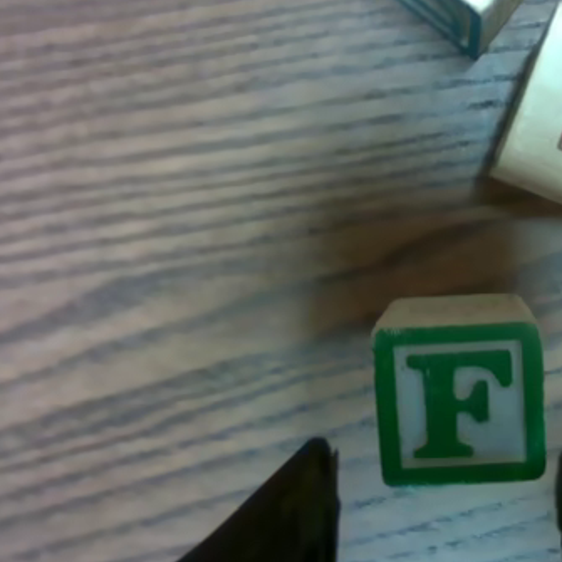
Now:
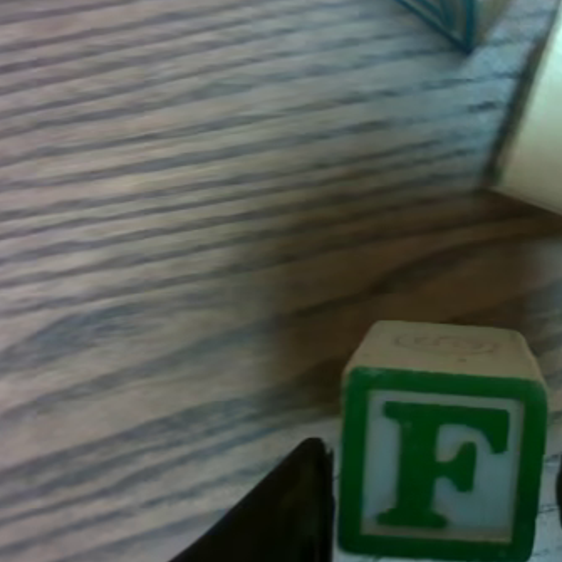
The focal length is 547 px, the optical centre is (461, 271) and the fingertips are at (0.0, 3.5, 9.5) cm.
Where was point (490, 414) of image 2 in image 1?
[495, 355]
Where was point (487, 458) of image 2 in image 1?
[497, 392]
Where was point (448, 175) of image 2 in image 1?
[453, 162]
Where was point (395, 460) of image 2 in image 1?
[421, 403]
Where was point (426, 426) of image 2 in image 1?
[444, 372]
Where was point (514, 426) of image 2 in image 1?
[515, 363]
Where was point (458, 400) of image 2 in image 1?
[468, 346]
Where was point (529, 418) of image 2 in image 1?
[527, 354]
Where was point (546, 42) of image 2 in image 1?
[537, 52]
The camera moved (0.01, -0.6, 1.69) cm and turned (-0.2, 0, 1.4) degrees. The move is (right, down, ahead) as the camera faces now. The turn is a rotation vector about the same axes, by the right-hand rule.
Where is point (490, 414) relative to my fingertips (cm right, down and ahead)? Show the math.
Match in image 1: (495, 355)
Lens distortion: small
With the camera's turn undone = (495, 355) rotated by (0.2, 0, -1.4) degrees = (497, 352)
Parallax in y = 352 - 414 = -62 px
Pixels from centre = 352 - 271 = 81 px
Depth = (focal length * move down - pixels from centre * move ahead) / parallax = (547 * (-0.6) - 81 * 1.69) / (-62) = (-328.2 - 136.89) / (-62) = -465.09 / (-62) = 7.5 cm
Right of the camera = (x - centre x) * depth / focal length = (490 - 461) * 7.5 / 547 = 0.4 cm
Down from the camera = (y - centre y) * depth / focal length = (414 - 271) * 7.5 / 547 = 2.0 cm
From the fingertips = (right, down, depth) - fingertips = (0.4, 2.0, 7.5) - (0.0, 3.5, 9.5) = (0.4, -1.5, -2.0) cm
If I closed now, would that point be between the fingertips? no
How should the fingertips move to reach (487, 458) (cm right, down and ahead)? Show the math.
Match in image 1: (497, 392)
Lens distortion: small
With the camera's turn undone = (497, 392) rotated by (0.2, 0, -1.4) degrees = (500, 389)
Parallax in y = 389 - 458 = -69 px
Pixels from centre = 389 - 271 = 118 px
Depth = (focal length * move down - pixels from centre * move ahead) / parallax = (547 * (-0.6) - 118 * 1.69) / (-69) = (-328.2 - 199.42) / (-69) = -527.62 / (-69) = 7.6 cm
Right of the camera = (x - centre x) * depth / focal length = (487 - 461) * 7.6 / 547 = 0.4 cm
Down from the camera = (y - centre y) * depth / focal length = (458 - 271) * 7.6 / 547 = 2.6 cm
From the fingertips = (right, down, depth) - fingertips = (0.4, 2.6, 7.6) - (0.0, 3.5, 9.5) = (0.4, -0.9, -1.9) cm
If I closed now, would that point be between the fingertips? maybe
